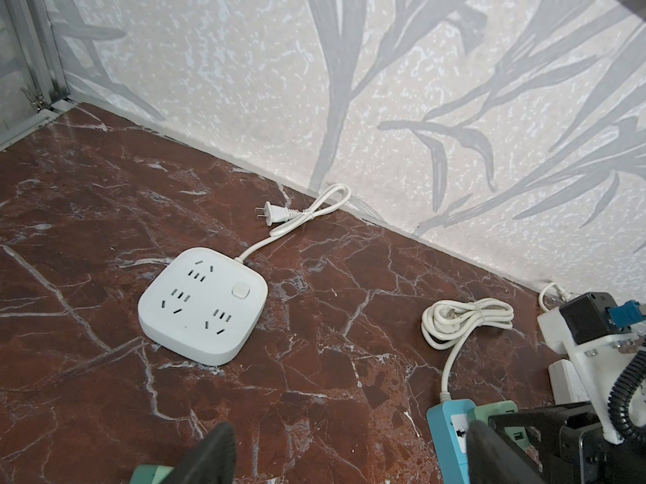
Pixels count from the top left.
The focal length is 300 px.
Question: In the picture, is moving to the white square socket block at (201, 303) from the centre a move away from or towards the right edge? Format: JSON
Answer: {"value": "away from"}

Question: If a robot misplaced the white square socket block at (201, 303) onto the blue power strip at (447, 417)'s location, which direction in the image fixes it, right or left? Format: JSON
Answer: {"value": "left"}

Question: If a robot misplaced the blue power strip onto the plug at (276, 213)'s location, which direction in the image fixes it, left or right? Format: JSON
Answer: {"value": "right"}

